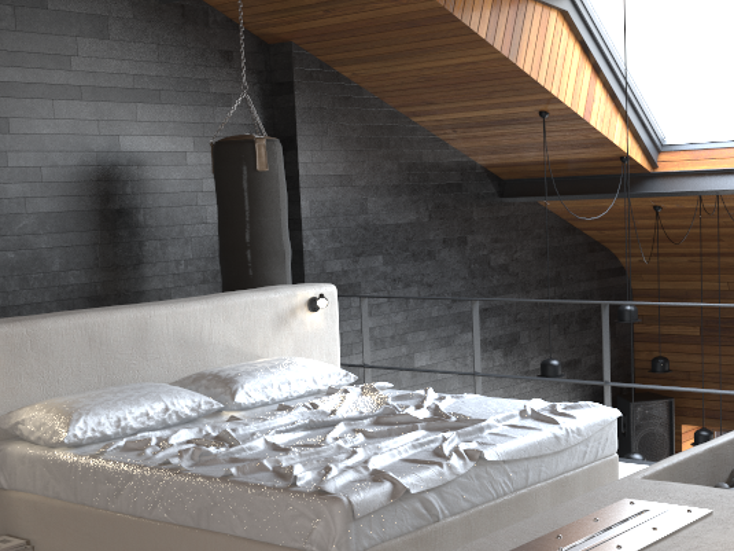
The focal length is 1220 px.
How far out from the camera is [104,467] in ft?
15.1

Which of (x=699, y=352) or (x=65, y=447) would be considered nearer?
(x=65, y=447)

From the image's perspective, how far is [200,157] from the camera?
7.99 meters

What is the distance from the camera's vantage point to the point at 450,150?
9.69m

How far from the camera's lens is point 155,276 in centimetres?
769

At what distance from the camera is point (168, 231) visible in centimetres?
777

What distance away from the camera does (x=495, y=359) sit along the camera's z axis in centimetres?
1019

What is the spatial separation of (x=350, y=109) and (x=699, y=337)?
465cm

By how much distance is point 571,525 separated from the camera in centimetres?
353

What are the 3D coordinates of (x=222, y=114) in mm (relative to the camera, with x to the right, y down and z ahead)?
(-944, -1052, 8136)

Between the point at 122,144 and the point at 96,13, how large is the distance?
0.78 meters

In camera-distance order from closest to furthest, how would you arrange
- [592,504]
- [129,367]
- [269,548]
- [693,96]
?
[592,504], [269,548], [129,367], [693,96]

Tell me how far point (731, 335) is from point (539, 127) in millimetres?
3636

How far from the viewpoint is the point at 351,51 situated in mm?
8295

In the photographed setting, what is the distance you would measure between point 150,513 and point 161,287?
11.2 ft

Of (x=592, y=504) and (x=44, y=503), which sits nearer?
(x=592, y=504)

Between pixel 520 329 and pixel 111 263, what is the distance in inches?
166

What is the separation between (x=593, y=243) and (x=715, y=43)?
3340 mm

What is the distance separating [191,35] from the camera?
7926mm

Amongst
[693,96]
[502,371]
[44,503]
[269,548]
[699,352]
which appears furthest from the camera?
[699,352]

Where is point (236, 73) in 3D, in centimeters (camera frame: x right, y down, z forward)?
(-86, -134, 823)

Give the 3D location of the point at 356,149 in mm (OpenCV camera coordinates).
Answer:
(-76, -905, 8836)

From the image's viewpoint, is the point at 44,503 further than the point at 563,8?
No
